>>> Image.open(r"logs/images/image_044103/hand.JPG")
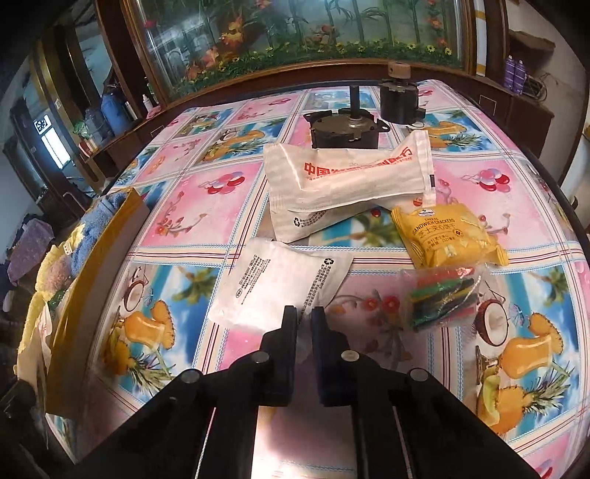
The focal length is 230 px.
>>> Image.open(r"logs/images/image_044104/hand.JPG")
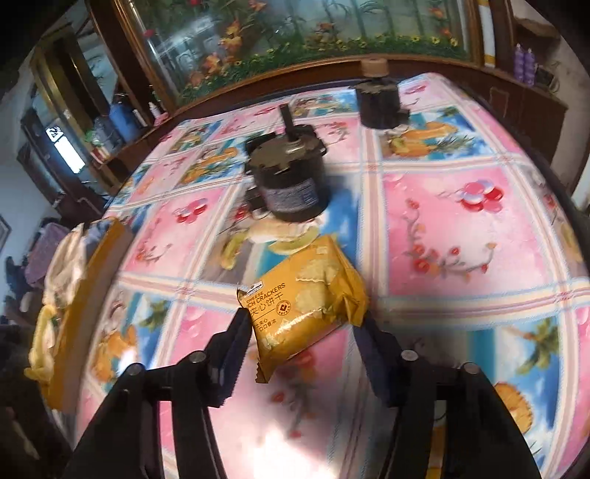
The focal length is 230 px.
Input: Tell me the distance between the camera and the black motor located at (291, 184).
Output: About 155 mm
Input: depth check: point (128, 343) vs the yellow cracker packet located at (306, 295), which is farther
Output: Point (128, 343)
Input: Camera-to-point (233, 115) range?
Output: About 449 mm
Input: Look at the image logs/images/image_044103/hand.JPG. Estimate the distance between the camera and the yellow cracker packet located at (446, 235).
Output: About 119 mm
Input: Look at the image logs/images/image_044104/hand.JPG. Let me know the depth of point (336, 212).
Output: About 183 mm
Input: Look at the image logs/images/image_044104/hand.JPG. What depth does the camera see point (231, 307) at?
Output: About 157 mm
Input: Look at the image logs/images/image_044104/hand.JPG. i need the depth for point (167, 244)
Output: About 225 mm
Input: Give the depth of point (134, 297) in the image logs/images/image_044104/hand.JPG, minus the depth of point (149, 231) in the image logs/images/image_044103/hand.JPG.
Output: -33 mm
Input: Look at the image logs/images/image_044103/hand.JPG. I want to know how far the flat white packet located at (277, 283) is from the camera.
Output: About 152 mm
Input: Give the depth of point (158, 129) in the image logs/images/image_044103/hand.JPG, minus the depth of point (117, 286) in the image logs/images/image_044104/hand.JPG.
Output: 897 mm
